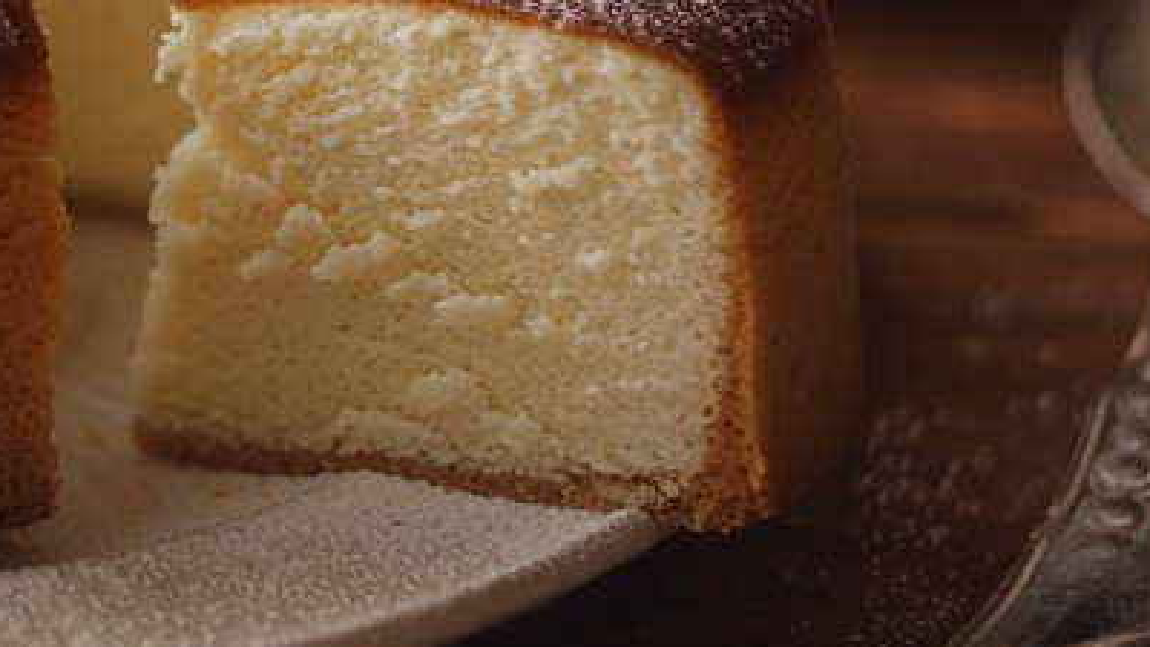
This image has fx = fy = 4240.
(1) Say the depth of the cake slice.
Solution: around 53.8 centimeters
